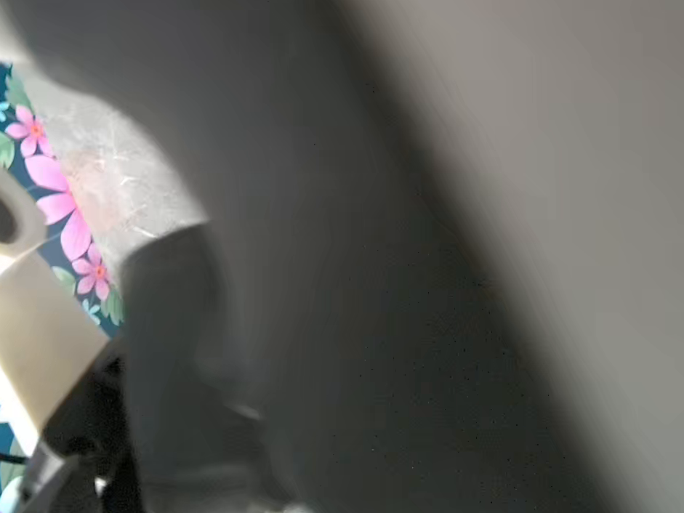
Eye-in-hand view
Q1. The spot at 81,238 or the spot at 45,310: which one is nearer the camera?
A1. the spot at 45,310

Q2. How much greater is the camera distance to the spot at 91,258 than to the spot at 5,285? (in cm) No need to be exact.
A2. 42 cm

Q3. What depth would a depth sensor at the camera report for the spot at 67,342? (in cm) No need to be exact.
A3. 15 cm

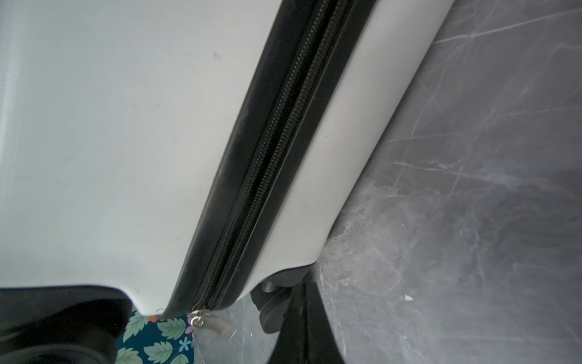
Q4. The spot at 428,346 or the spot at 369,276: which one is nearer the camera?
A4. the spot at 428,346

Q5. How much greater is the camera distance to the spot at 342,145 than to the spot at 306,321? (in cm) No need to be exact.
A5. 6 cm

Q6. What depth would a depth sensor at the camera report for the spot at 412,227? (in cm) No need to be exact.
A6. 16 cm

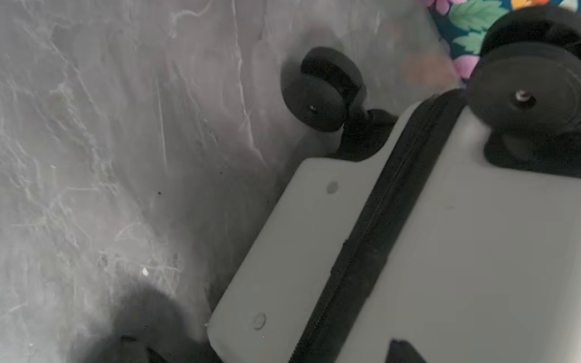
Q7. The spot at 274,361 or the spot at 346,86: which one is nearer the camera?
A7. the spot at 274,361

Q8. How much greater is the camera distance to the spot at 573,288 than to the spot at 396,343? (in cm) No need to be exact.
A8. 7 cm

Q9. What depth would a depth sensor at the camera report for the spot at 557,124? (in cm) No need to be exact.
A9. 20 cm

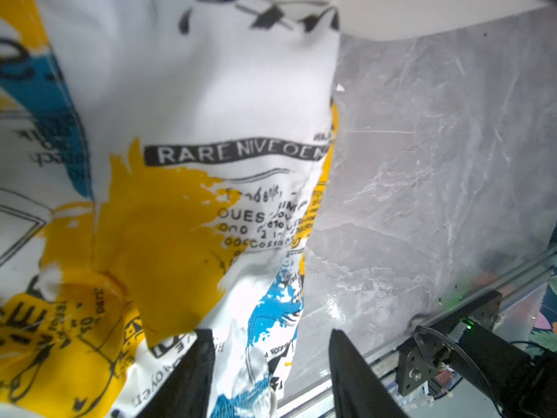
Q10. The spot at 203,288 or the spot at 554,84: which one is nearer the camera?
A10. the spot at 203,288

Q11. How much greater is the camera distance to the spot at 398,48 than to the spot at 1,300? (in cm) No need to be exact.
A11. 8 cm

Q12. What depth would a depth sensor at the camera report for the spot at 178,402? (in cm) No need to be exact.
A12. 6 cm

